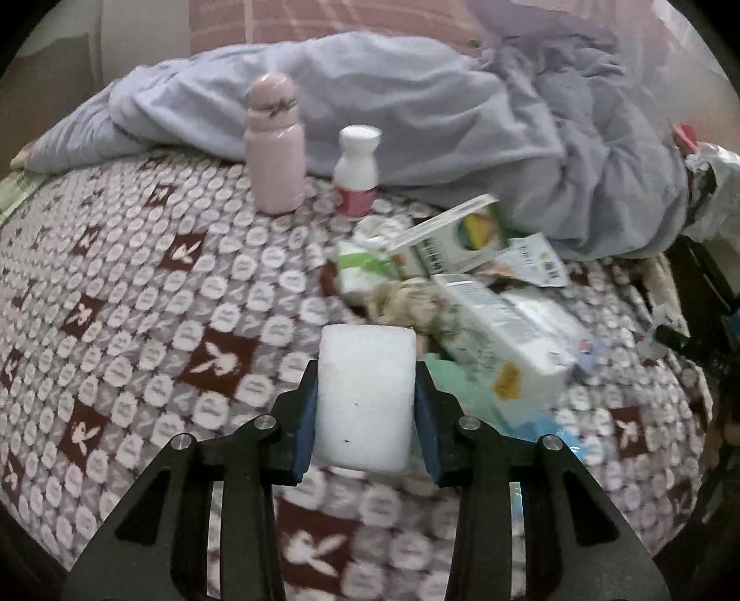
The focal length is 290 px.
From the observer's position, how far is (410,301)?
0.607 feet

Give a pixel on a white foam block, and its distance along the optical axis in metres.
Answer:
[366, 393], 0.100 metres

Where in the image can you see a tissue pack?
(361, 273)

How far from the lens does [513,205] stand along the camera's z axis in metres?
0.276

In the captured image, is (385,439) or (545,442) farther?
(385,439)

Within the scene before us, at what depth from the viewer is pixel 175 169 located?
1.211ft

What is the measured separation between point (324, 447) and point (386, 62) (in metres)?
0.396

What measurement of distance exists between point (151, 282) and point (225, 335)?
12.0cm

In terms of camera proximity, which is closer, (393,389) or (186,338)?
(393,389)

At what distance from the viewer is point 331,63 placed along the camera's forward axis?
282 millimetres

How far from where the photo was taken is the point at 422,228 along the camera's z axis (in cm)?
23.2

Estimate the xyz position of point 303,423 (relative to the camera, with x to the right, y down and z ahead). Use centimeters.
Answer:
(-1.9, 3.6, 7.8)

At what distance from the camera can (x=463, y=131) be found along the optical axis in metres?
0.259

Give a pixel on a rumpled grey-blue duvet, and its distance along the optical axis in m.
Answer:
(463, 125), 0.255 m

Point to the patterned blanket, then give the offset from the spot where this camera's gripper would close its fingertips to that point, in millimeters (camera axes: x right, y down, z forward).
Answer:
(139, 324), offset (-206, -15, 68)

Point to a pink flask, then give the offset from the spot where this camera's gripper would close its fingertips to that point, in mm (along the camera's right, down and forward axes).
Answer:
(275, 148), offset (-93, -193, 122)

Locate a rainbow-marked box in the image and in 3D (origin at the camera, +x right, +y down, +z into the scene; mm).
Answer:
(463, 236), at (80, -54, 223)

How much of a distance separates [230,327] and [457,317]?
0.175 meters

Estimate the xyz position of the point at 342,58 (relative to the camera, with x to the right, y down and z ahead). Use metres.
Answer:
(-0.032, -0.328, 0.279)

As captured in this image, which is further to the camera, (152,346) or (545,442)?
(152,346)

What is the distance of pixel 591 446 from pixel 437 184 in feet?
1.079

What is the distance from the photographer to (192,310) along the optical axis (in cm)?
21.8

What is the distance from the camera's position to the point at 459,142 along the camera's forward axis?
0.878ft
